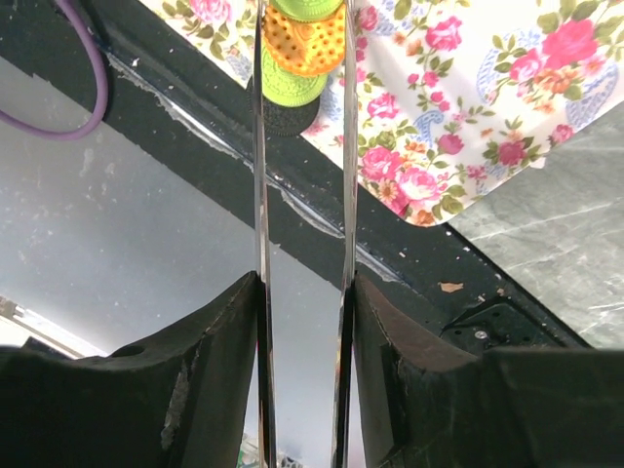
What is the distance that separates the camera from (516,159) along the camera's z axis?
9.32 inches

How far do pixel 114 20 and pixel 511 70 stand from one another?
25.1cm

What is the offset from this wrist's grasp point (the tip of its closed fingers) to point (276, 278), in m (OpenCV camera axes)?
(-0.036, 0.026, 0.218)

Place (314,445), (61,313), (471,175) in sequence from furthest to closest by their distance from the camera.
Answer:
(314,445) > (61,313) > (471,175)

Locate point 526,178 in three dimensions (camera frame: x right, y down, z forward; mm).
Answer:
(139, -36, 255)

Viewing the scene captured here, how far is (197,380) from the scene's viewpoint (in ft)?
0.226

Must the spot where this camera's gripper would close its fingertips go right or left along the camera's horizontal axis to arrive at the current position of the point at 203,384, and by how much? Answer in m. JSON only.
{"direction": "left", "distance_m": 0.017}

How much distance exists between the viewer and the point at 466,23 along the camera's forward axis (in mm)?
205

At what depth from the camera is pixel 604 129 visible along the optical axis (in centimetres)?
22.5

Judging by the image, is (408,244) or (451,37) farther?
(408,244)

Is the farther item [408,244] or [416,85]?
[408,244]

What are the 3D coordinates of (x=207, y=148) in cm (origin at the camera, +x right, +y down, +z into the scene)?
(-8.6, -6.4, 29.3)

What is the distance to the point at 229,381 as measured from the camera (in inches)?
3.61

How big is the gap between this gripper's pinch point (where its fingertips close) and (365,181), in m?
0.137

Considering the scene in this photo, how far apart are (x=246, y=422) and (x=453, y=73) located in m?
0.565

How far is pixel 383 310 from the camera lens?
10.3cm

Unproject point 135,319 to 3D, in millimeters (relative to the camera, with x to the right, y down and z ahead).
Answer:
(-230, 109, 475)

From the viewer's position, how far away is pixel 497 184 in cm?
24.4

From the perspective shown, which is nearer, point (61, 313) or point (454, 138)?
point (454, 138)

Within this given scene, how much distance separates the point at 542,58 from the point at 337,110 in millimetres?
120

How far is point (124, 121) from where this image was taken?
295 mm

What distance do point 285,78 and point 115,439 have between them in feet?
0.688

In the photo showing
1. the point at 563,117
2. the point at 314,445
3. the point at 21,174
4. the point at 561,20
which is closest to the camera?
the point at 561,20

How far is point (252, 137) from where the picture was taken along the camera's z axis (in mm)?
283

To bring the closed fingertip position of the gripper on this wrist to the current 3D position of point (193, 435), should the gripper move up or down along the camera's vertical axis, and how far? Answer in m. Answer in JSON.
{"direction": "down", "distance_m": 0.018}

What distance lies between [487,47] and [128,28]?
22.6 centimetres

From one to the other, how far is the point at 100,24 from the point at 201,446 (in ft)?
0.929
